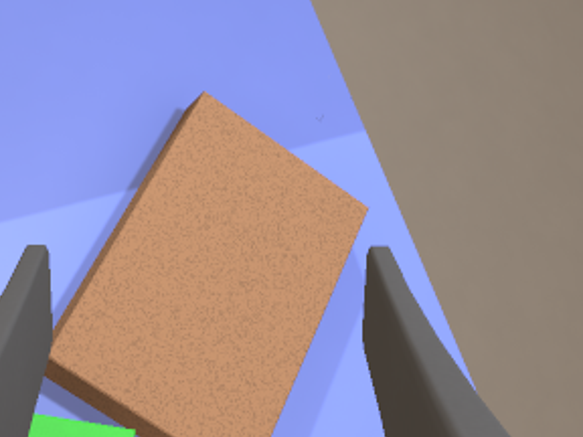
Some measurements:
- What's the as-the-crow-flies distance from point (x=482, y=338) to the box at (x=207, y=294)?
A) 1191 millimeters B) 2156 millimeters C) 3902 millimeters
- A
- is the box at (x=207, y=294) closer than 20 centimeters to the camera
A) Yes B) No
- B
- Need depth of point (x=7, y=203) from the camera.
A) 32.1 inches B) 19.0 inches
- B
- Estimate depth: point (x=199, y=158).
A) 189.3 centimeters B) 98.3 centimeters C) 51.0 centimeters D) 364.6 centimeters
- C
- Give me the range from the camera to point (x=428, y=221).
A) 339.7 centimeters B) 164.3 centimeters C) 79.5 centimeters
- B
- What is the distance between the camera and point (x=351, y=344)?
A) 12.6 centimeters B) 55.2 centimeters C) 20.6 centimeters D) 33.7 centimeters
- B
